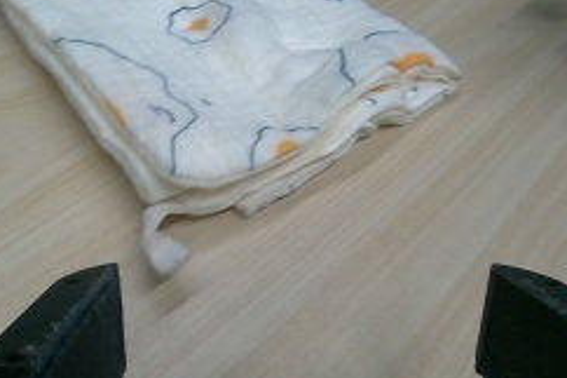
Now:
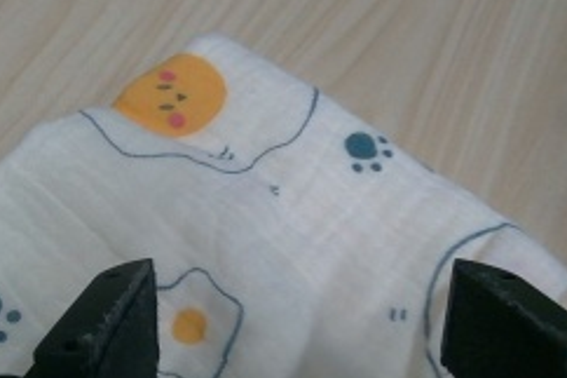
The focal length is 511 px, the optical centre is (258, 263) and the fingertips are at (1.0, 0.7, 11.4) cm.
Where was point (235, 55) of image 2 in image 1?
out of view
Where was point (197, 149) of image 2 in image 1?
out of view
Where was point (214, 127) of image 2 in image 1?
out of view
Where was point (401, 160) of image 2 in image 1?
[356, 0]
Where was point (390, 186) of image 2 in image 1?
[344, 8]
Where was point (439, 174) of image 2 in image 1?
[378, 11]
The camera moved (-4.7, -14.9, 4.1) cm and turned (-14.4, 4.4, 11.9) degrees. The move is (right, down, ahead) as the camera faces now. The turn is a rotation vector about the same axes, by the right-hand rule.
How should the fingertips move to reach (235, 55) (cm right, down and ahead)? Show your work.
Same point in image 1: out of view, so can't triangulate
Depth by eye ≈ 17.0 cm
Right of the camera = (x - centre x) * depth / focal length = (235 - 258) * 17.0 / 511 = -0.8 cm
Down from the camera = (y - centre y) * depth / focal length = (55 - 263) * 17.0 / 511 = -6.9 cm
Offset = (right, down, depth) - fingertips = (-0.8, -6.9, 17.0) - (1.0, 0.7, 11.4) = (-1.8, -7.6, 5.6) cm
If I closed now, would that point be between the fingertips? no
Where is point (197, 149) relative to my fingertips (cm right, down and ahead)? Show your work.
Same point in image 1: out of view, so can't triangulate
Depth by eye ≈ 15.7 cm
Right of the camera = (x - centre x) * depth / focal length = (197 - 258) * 15.7 / 511 = -1.9 cm
Down from the camera = (y - centre y) * depth / focal length = (149 - 263) * 15.7 / 511 = -3.5 cm
Offset = (right, down, depth) - fingertips = (-1.9, -3.5, 15.7) - (1.0, 0.7, 11.4) = (-2.9, -4.2, 4.3) cm
If I closed now, would that point be between the fingertips? no
